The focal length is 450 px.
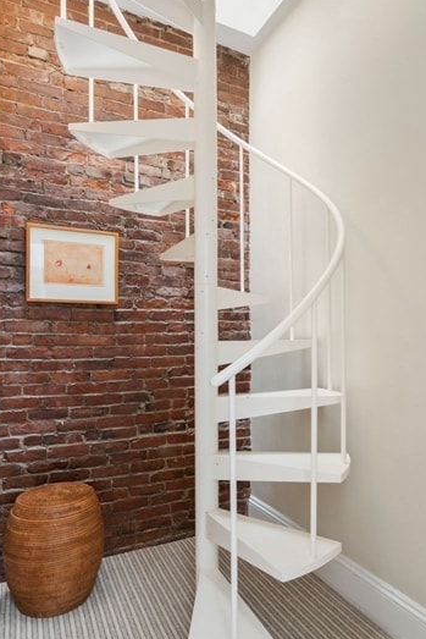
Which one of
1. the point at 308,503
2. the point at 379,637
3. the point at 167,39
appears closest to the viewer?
the point at 379,637

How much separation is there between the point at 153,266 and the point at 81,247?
44 centimetres

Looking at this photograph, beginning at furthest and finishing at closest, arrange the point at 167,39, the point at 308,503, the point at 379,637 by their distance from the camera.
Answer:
the point at 167,39 → the point at 308,503 → the point at 379,637

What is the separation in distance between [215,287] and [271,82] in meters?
1.74

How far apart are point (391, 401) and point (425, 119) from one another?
1186mm

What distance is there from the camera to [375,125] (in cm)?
210

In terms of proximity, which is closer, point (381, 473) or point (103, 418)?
point (381, 473)

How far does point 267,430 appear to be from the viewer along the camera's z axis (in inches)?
117

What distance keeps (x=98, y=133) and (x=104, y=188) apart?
0.65m

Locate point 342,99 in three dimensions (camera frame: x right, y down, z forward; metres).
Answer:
(0.67, -1.11, 2.33)

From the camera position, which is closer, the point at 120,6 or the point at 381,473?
the point at 381,473

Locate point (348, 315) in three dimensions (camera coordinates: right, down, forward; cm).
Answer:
(68, -1, 222)

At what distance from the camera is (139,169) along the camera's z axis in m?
2.87

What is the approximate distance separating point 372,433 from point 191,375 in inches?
50.2

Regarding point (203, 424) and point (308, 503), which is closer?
point (203, 424)

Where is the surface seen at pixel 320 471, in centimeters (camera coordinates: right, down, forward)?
(46, 64, 183)

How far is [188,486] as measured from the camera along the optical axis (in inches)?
112

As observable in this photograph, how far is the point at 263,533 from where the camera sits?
5.67ft

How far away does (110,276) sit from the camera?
270 cm

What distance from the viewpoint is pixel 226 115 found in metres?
3.22

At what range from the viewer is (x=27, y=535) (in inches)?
79.3

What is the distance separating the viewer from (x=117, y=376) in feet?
8.93

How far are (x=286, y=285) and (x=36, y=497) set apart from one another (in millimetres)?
1830
